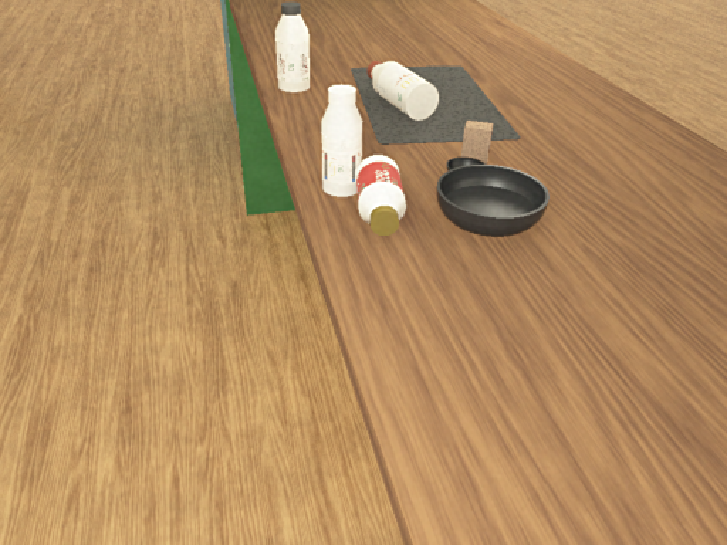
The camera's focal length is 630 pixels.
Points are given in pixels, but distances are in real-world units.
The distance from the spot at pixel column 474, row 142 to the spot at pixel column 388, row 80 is 22.0cm.
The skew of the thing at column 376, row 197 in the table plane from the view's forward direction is 4°.
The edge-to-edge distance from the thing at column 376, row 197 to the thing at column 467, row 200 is 3.8cm.
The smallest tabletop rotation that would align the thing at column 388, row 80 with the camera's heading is 27°.
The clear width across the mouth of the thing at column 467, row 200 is 11.8cm.
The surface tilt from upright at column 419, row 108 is 0°.
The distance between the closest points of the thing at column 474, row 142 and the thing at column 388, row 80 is 12.8cm.
